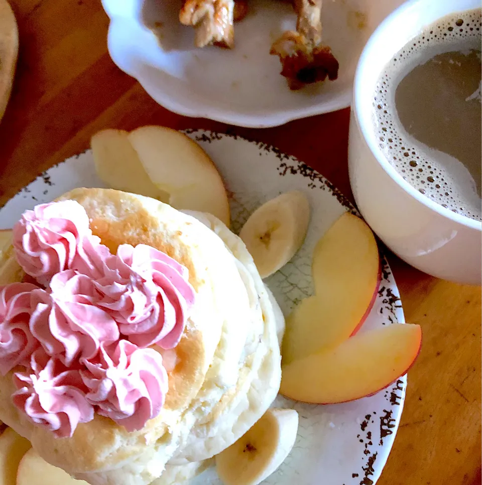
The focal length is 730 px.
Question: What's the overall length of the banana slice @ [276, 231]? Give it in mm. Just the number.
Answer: 38

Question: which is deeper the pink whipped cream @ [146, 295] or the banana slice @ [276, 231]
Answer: banana slice

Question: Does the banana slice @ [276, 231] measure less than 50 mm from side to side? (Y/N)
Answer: Y

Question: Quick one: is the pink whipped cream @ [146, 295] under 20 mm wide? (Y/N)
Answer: N

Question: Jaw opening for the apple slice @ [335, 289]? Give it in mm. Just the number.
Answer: 27

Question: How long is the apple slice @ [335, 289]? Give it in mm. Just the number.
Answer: 66

